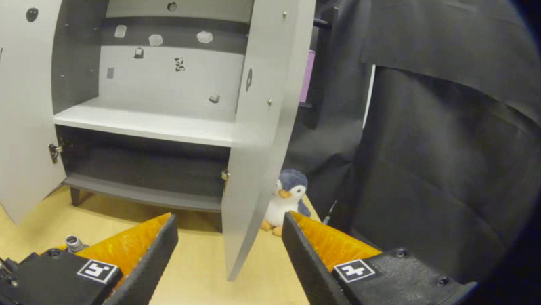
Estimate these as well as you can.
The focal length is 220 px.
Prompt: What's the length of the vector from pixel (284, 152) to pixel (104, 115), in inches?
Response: Straight line: 18.8 inches.

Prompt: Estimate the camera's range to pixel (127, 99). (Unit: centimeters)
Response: Depth: 55.8 centimeters.

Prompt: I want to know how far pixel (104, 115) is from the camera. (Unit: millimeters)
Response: About 408 millimeters.

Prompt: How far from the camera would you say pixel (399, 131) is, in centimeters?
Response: About 78.6 centimeters from the camera.

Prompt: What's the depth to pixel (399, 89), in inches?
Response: It's 29.6 inches away.

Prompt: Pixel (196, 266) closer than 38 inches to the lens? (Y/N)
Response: Y

